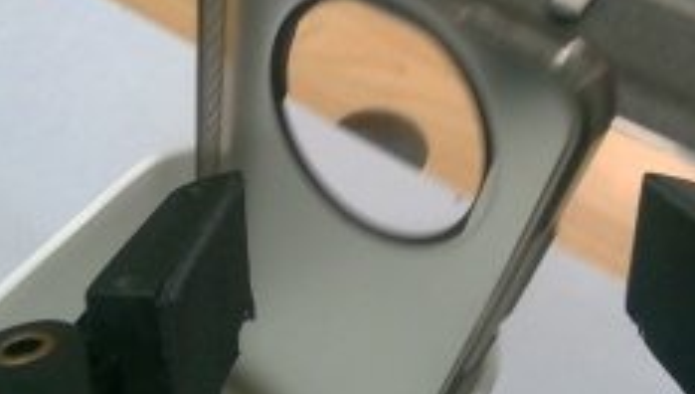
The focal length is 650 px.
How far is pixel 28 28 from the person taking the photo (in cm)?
33.1

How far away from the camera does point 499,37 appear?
0.100m

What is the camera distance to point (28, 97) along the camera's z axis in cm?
30.4

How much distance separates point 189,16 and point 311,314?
256 mm

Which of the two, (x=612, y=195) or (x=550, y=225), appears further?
(x=612, y=195)

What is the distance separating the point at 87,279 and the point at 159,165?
0.104ft

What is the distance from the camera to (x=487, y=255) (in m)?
0.120

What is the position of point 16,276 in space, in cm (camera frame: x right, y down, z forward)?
(-7.1, 1.7, 14.2)

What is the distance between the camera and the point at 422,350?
0.480 ft

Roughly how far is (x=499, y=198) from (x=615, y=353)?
15.4 centimetres

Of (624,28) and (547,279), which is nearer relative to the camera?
(547,279)

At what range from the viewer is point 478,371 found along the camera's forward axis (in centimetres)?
13.6

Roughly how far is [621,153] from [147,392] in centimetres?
29.4

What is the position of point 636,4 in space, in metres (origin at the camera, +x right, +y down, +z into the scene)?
(0.634, -0.422, 1.377)

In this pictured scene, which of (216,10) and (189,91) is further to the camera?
(189,91)

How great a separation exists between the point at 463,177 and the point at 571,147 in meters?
0.209

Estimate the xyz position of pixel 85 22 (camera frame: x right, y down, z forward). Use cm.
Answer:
(-13.3, -8.9, 33.4)

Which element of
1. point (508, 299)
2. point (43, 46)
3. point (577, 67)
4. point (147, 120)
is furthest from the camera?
point (43, 46)

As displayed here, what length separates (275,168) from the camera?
0.151 metres

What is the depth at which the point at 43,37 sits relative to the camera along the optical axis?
1.075 feet

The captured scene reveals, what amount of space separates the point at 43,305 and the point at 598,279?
19.7 centimetres

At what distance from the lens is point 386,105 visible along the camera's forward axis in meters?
0.334

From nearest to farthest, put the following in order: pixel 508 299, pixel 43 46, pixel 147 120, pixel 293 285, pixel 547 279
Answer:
1. pixel 508 299
2. pixel 293 285
3. pixel 547 279
4. pixel 147 120
5. pixel 43 46
